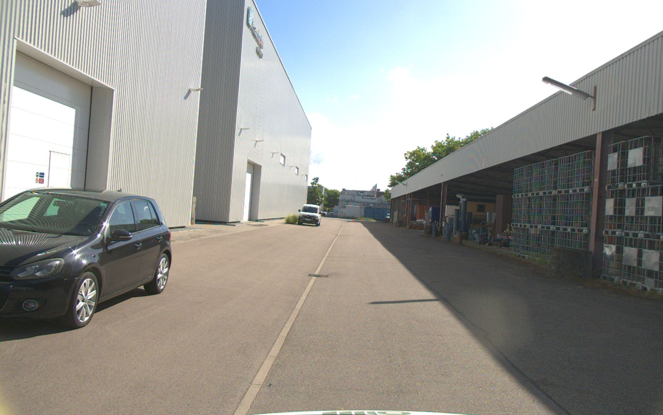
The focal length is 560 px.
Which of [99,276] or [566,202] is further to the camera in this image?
[566,202]

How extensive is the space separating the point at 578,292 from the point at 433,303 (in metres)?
4.56

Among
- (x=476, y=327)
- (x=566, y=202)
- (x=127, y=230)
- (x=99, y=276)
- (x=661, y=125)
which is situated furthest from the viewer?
(x=661, y=125)

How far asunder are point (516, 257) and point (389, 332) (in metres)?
16.3

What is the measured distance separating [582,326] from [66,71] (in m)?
14.3

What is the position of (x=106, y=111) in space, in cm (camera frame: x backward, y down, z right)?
(-1713, -270, -709)

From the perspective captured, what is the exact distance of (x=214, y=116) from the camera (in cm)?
3504

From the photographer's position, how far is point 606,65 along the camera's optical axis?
605 inches

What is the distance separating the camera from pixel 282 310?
344 inches

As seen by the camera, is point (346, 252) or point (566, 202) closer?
point (566, 202)

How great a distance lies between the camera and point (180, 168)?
24.3 metres

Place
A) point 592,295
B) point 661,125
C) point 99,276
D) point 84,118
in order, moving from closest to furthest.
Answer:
point 99,276 → point 592,295 → point 84,118 → point 661,125

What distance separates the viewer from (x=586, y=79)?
16702 mm

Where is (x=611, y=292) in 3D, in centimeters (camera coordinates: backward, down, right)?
(-1253, 189, 616)

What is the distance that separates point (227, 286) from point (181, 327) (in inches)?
139

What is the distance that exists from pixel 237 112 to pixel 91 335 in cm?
3008

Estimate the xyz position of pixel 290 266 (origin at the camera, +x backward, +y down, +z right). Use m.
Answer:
(-14.89, 1.59, -1.25)

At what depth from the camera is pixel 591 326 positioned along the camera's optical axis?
796 cm

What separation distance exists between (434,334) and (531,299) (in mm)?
4173

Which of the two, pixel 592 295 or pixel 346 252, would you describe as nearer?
pixel 592 295

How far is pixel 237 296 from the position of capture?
9.38 meters

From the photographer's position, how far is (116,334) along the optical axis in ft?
20.1

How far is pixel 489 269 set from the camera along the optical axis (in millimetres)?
16498
